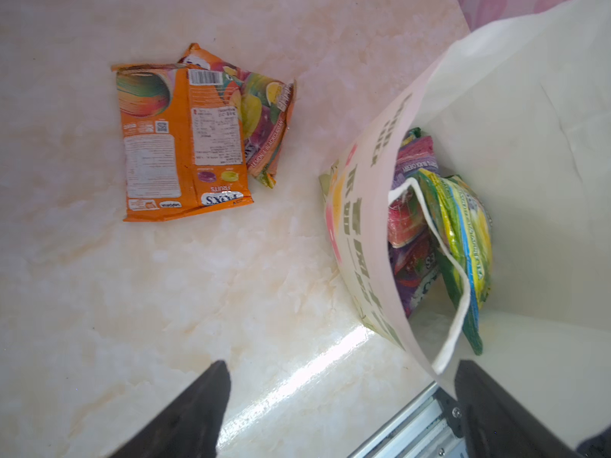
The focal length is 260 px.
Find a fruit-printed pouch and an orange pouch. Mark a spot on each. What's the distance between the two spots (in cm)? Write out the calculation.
Fruit-printed pouch: pixel (268, 96), depth ≈ 30.6 cm
Orange pouch: pixel (179, 102), depth ≈ 27.3 cm
Difference in the image plane ≈ 8.8 cm
Depth difference = 30.6 − 27.3 = 3.3 cm
Distance = √(difference in the image plane² + depth difference²) = √(8.8² + 3.3²) = 9.4 cm
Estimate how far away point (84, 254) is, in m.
0.27
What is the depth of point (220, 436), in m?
0.29
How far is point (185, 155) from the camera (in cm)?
27.5
